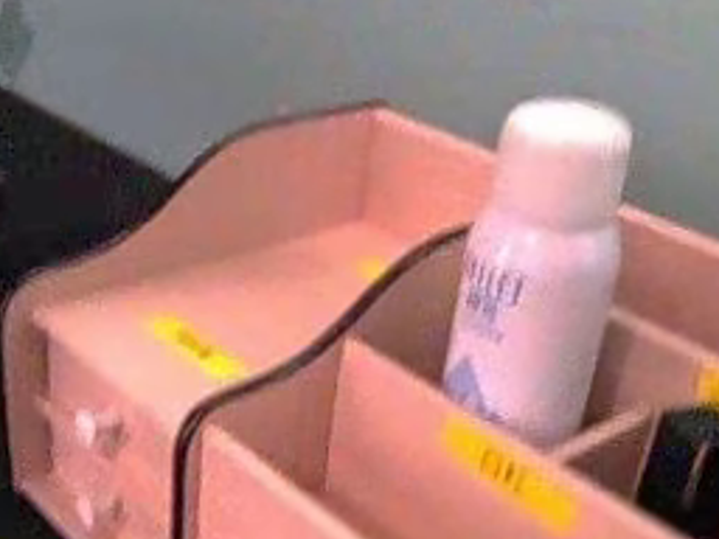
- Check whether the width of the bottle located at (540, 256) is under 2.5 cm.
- no
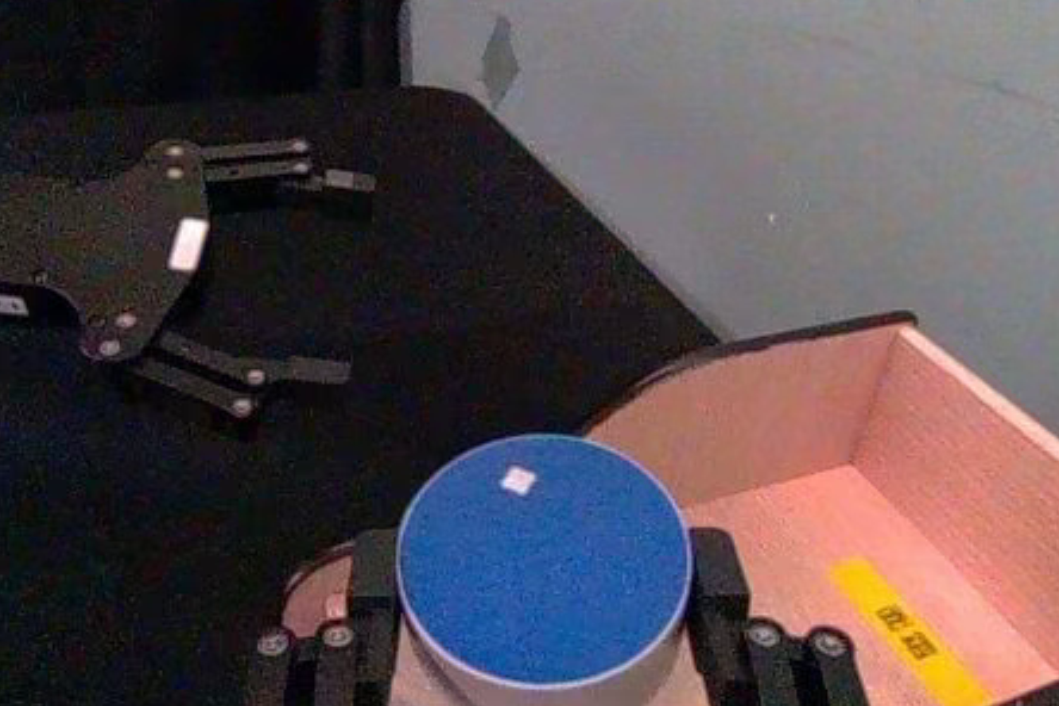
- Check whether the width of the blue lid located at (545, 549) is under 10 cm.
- yes
